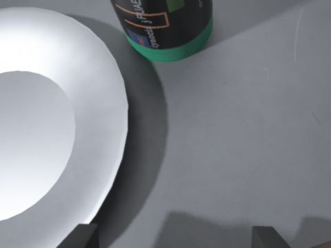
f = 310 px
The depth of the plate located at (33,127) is 196mm.
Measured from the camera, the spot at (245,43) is 197mm away.
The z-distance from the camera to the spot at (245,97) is 184mm.
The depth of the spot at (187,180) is 173mm.
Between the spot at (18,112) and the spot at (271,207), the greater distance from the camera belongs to the spot at (18,112).
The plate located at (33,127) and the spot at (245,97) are 132mm apart.
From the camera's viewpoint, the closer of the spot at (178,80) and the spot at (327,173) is the spot at (327,173).
